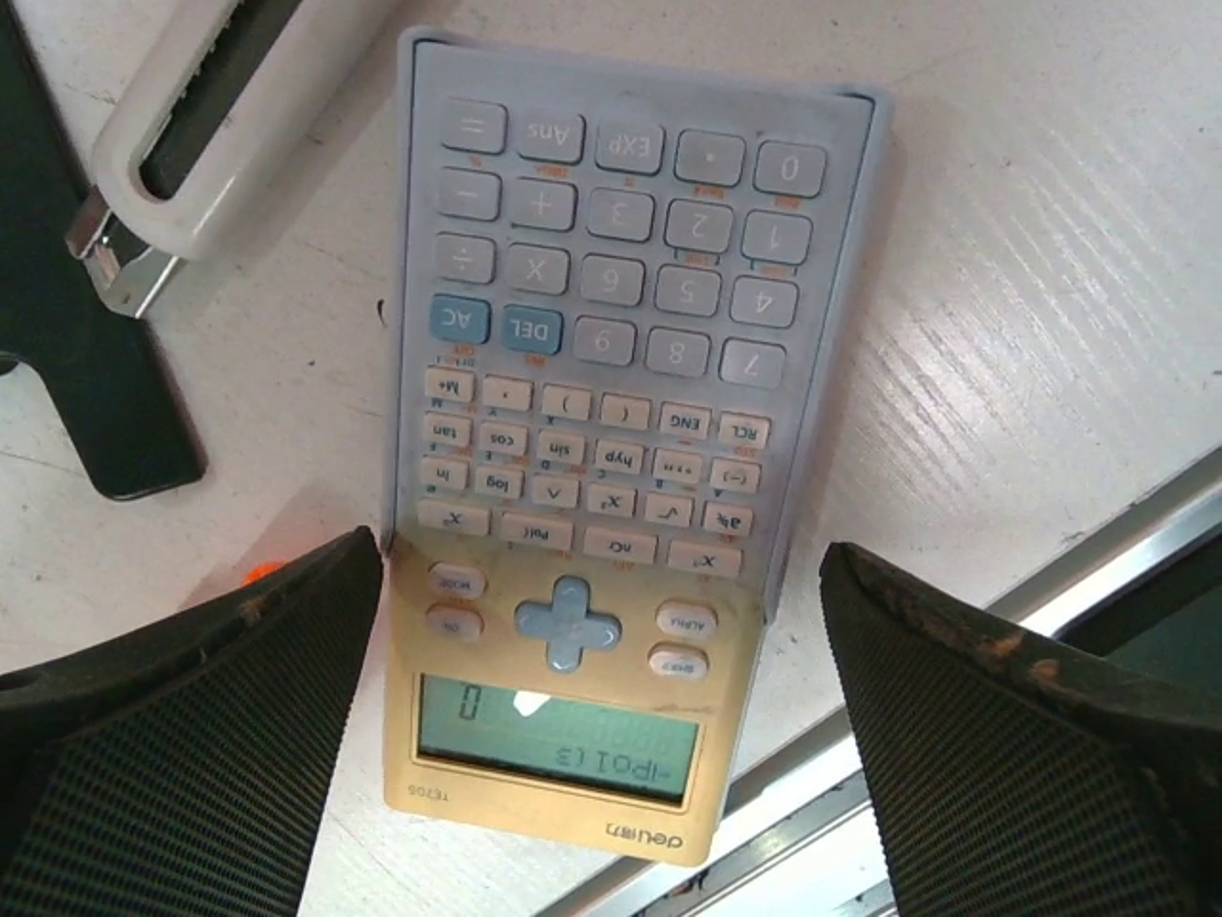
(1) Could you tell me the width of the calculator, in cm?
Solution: 7.0 centimetres
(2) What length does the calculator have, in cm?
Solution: 14.1 centimetres
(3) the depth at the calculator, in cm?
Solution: 11.6 centimetres
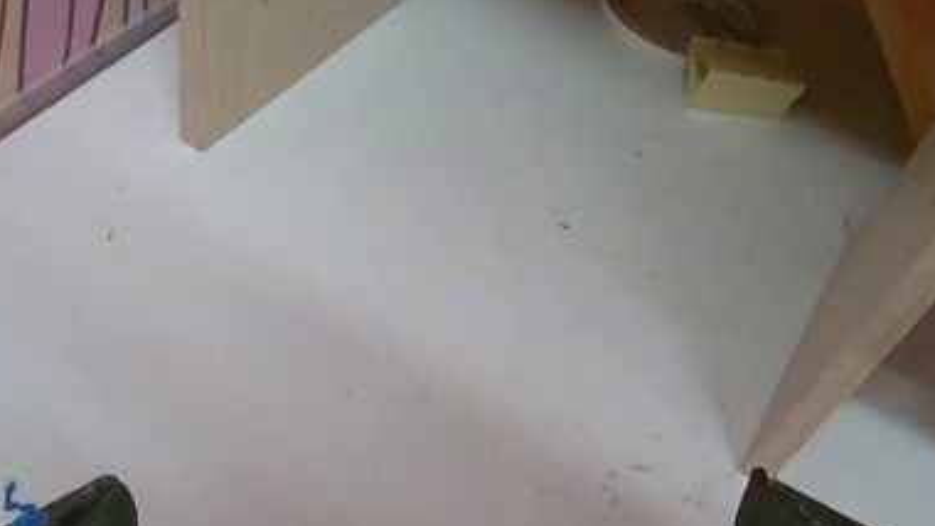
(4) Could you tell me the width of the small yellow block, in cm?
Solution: 3.2 centimetres
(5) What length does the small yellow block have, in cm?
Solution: 5.4 centimetres
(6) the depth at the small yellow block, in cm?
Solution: 45.8 centimetres
